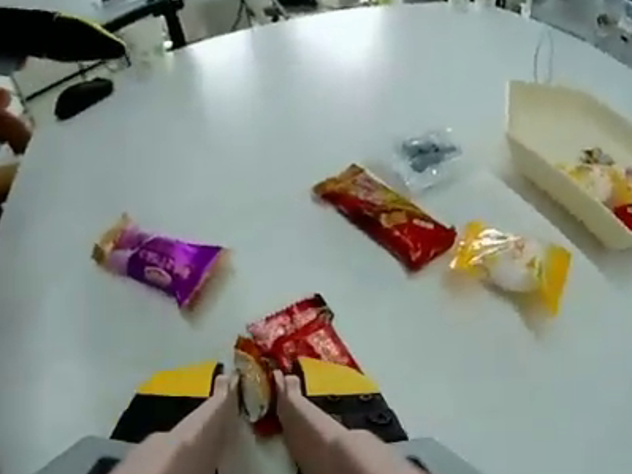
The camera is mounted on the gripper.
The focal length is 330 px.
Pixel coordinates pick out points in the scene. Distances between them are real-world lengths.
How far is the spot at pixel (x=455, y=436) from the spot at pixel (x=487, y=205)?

About 0.142 metres

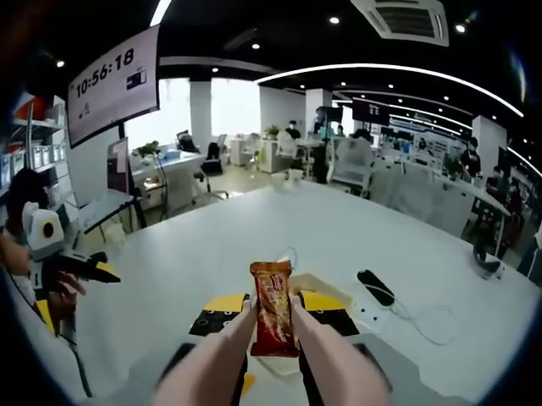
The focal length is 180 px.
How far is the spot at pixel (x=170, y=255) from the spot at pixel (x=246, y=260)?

About 0.225 metres

